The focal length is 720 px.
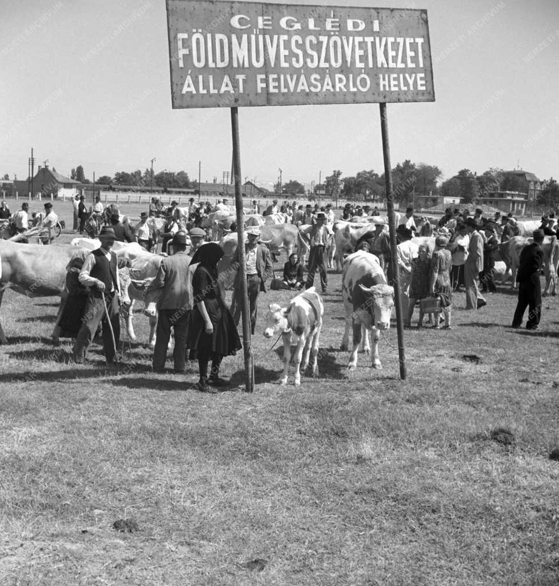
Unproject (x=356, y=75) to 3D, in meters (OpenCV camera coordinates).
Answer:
(1.01, -2.85, 9.44)

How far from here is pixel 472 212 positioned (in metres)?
61.1

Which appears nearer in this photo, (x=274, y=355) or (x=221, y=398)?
(x=221, y=398)

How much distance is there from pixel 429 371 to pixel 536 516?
197 inches

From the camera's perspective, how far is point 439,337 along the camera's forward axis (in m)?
13.4

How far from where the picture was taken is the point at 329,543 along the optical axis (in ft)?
17.7

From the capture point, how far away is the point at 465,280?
16.6 metres

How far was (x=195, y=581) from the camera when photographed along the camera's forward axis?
482 centimetres

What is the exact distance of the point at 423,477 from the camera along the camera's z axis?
6691 mm

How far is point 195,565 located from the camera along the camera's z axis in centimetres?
502

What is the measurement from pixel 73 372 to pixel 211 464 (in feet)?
12.7

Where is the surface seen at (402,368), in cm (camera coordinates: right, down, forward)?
(172, 105, 1007)

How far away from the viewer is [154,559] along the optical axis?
509 cm

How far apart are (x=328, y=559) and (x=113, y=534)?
5.35ft

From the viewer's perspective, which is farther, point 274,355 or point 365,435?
point 274,355

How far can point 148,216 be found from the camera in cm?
3169

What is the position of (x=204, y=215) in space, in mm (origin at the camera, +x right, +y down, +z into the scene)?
(-3372, -3461, 32165)

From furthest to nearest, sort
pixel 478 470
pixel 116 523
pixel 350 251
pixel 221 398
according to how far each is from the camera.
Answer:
pixel 350 251, pixel 221 398, pixel 478 470, pixel 116 523

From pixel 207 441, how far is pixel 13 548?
2.59m

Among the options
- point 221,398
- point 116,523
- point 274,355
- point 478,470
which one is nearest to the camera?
point 116,523

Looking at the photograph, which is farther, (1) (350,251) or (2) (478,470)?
(1) (350,251)

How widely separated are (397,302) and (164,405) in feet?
11.0

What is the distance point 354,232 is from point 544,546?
17.5 m
